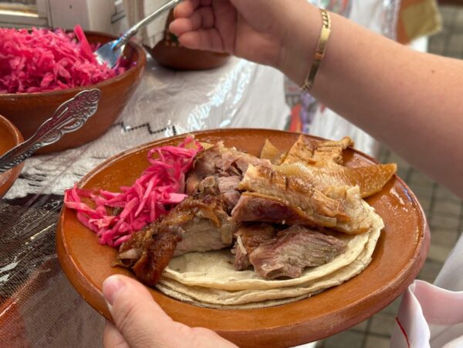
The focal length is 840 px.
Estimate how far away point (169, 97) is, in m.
0.831
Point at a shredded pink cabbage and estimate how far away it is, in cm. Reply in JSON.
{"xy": [136, 196], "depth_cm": 60.4}
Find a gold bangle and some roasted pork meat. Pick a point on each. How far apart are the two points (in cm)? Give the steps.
Gold bangle: at (319, 50), depth ≈ 70.6 cm
Roasted pork meat: at (307, 200), depth ≈ 57.8 cm
Offset across the image ≈ 12.4 cm
Depth offset = 70.6 - 57.8 = 12.8 cm
Distance = √(offset across the image² + depth offset²) = √(12.4² + 12.8²) = 17.8 cm
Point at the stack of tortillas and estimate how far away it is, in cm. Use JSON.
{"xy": [258, 290], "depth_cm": 54.6}
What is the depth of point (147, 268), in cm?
55.4
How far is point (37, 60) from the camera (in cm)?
70.6
